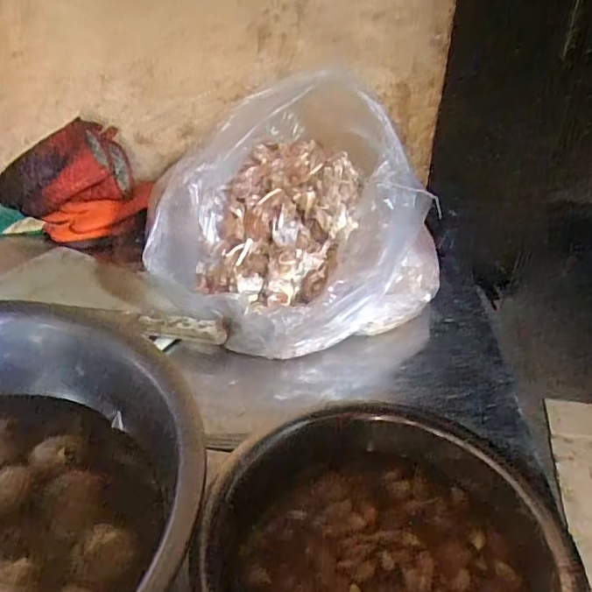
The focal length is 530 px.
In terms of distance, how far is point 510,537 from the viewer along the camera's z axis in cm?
47.4

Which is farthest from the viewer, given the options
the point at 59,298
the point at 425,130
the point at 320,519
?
the point at 425,130

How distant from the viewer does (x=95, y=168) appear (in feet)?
2.954

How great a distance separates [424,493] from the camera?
50.6 cm

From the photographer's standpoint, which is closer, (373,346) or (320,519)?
(320,519)

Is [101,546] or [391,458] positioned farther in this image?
[391,458]

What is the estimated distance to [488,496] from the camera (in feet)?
1.642

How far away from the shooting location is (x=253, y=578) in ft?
1.416

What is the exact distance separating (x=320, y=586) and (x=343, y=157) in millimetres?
577

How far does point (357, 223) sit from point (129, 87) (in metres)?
0.567

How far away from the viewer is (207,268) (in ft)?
2.568

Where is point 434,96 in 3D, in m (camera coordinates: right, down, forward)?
(0.249, -0.357, 0.955)

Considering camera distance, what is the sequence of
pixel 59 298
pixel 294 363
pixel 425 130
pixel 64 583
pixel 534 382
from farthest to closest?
pixel 534 382 → pixel 425 130 → pixel 59 298 → pixel 294 363 → pixel 64 583

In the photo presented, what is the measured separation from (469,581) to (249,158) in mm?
610

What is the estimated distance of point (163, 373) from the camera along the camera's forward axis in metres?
0.506

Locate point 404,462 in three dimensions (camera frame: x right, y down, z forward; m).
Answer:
(0.105, 0.163, 0.519)

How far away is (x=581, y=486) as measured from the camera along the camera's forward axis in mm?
1445

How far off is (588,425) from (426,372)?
1111 mm

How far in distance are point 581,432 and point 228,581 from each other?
1.433 meters

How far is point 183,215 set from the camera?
0.702m

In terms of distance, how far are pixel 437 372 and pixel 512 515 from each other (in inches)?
10.05

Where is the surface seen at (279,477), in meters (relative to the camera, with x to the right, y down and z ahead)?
(-0.015, 0.170, 0.499)
